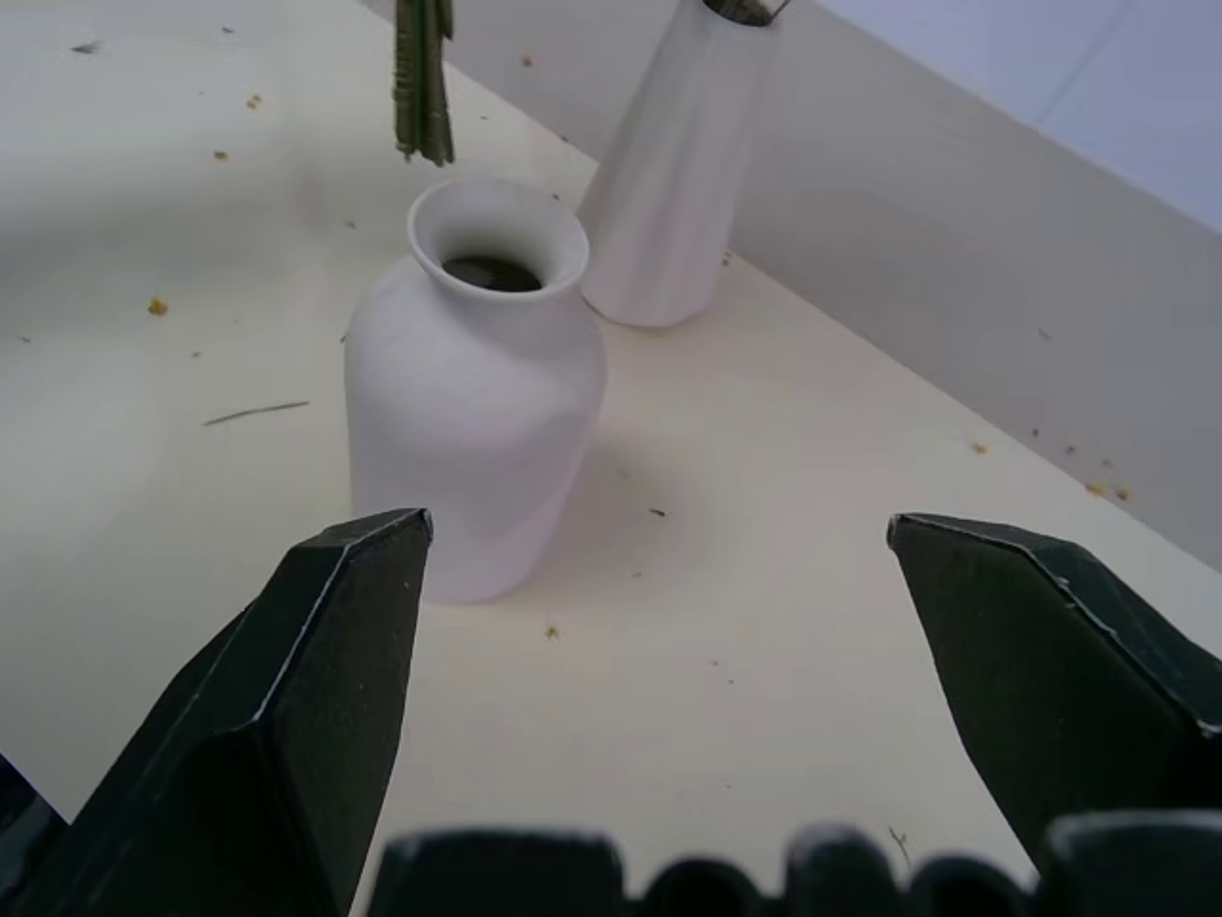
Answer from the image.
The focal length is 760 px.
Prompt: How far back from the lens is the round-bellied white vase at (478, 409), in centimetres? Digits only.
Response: 20.8

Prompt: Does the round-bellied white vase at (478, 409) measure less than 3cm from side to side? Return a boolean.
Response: false

